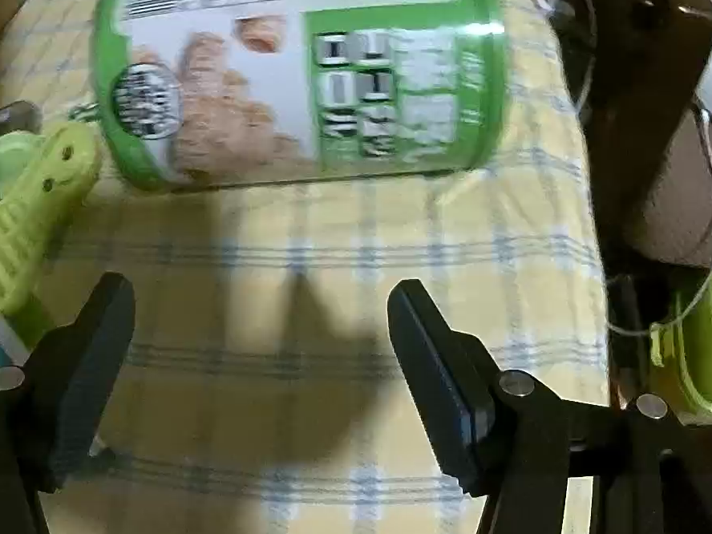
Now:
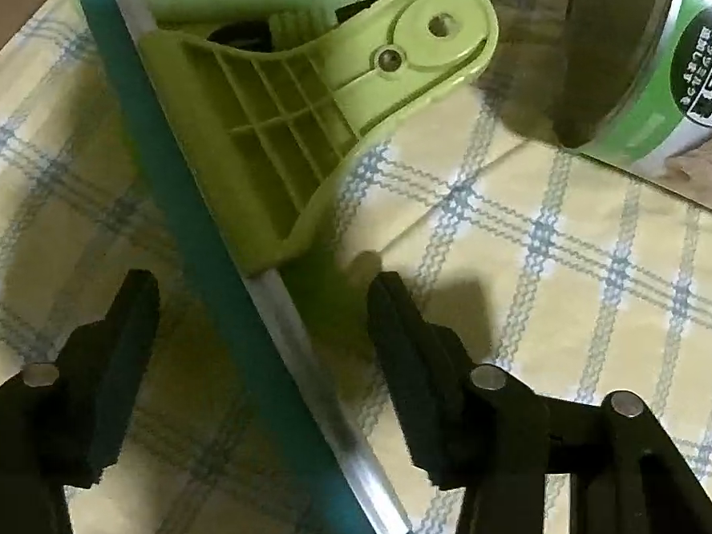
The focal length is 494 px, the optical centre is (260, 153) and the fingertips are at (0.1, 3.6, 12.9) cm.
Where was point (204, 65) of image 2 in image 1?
out of view
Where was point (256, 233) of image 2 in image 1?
out of view
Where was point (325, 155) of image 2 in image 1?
[21, 251]
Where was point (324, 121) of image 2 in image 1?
[19, 233]
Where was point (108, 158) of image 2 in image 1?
out of view
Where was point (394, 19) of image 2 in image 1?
[45, 160]
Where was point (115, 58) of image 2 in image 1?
out of view
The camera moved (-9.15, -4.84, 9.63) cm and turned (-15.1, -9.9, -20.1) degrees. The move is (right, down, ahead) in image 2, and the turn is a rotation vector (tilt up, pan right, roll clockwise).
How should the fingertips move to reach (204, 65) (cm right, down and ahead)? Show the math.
In image 1: out of view, so can't triangulate
Depth ≈ 13.8 cm
Right of the camera = (x - centre x) × depth / focal length = (204 - 260) × 13.8 / 494 = -1.6 cm
Down from the camera = (y - centre y) × depth / focal length = (65 - 153) × 13.8 / 494 = -2.5 cm
From the fingertips = (right, down, depth) - fingertips = (-1.6, -2.5, 13.8) - (0.1, 3.6, 12.9) = (-1.7, -6.1, 0.9) cm
Between the fingers? no
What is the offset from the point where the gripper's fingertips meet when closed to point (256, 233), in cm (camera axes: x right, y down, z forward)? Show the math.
In image 1: out of view, so can't triangulate
Depth ≈ 11.7 cm
Right of the camera = (x - centre x) × depth / focal length = (256 - 260) × 11.7 / 494 = -0.1 cm
Down from the camera = (y - centre y) × depth / focal length = (233 - 153) × 11.7 / 494 = 1.9 cm
From the fingertips = (right, down, depth) - fingertips = (-0.1, 1.9, 11.7) - (0.1, 3.6, 12.9) = (-0.2, -1.7, -1.2) cm
Between the fingers? no
